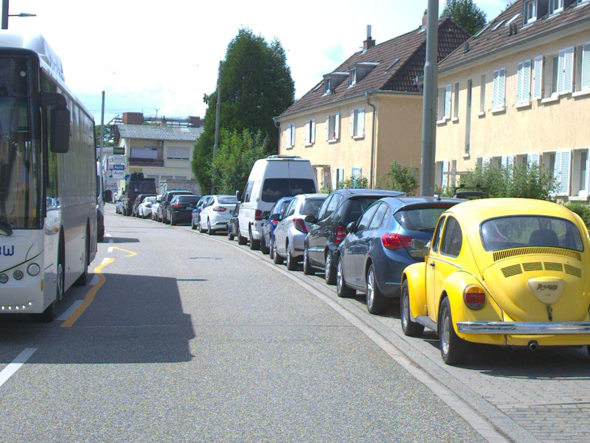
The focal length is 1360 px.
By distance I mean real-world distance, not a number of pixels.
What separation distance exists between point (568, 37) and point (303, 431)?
32.6 metres

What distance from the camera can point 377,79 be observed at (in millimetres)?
70234

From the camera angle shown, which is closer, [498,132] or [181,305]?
[181,305]

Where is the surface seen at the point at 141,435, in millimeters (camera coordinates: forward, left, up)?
(8737, 987, -1364)

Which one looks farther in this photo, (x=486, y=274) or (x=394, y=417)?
(x=486, y=274)

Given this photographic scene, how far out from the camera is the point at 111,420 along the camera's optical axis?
925cm

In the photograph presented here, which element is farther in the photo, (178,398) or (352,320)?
(352,320)

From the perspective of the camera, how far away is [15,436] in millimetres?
8718

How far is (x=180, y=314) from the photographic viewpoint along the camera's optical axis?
678 inches

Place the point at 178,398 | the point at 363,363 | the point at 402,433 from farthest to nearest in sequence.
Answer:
the point at 363,363
the point at 178,398
the point at 402,433

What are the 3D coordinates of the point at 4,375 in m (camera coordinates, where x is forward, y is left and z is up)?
(11.56, 2.47, -1.30)

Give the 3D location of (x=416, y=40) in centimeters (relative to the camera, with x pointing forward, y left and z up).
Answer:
(7232, -644, 956)

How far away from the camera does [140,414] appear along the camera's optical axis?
9.53 m

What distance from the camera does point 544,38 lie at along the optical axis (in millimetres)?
41144

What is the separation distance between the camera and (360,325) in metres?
16.0

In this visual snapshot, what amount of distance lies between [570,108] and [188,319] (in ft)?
83.8

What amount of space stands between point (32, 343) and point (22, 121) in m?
2.28

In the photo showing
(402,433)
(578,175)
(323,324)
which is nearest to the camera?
(402,433)

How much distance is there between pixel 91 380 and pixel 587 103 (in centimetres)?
2938

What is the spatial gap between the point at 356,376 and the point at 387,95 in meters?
52.6

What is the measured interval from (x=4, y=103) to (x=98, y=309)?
4.39 m

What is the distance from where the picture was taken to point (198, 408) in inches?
386

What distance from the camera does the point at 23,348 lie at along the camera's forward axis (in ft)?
44.0
